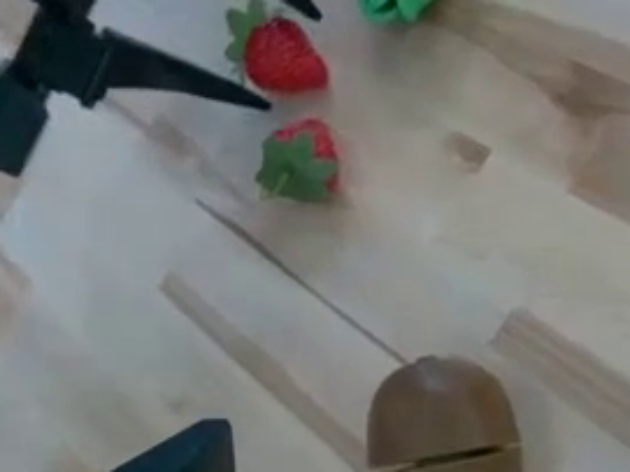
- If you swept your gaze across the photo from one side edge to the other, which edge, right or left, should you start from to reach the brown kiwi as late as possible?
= left
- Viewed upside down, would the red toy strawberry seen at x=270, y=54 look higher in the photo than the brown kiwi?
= no
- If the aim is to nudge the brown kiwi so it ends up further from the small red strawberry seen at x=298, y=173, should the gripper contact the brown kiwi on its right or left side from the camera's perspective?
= left
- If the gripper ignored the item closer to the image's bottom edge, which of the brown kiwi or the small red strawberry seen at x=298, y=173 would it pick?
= the small red strawberry
